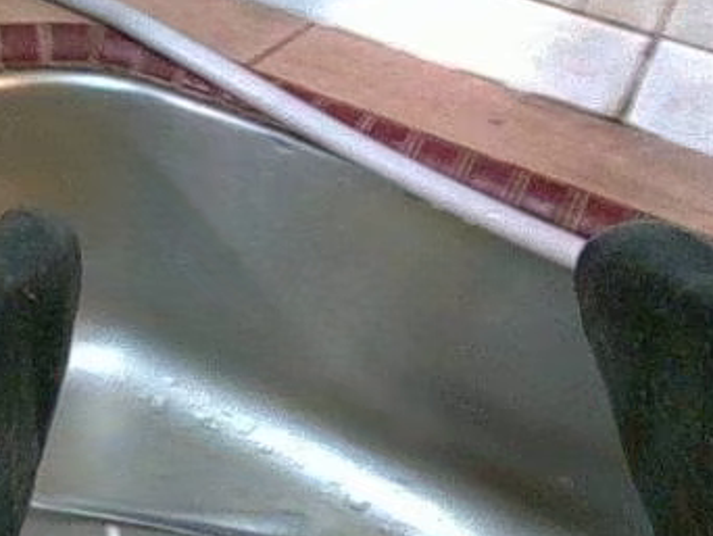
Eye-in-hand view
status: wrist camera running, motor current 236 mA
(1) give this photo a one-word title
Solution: sink
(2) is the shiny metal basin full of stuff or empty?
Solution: the part of the basin in view looks empty apart from a few water drops.
(3) Camera-wise, pixel (x=697, y=78) or pixel (x=611, y=249), which is closer?
Solution: pixel (x=611, y=249)
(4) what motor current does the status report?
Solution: 236 mA
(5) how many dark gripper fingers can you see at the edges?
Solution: there are two dark gripper fingers.
(6) What's the camera's distance to pixel (x=626, y=40)?
Solution: about 32.2 centimetres
(7) the depth at pixel (x=351, y=17)?
Solution: about 35.4 centimetres
(8) What's the distance from my viewpoint to the spot at (x=194, y=526)?
Solution: about 33.5 centimetres
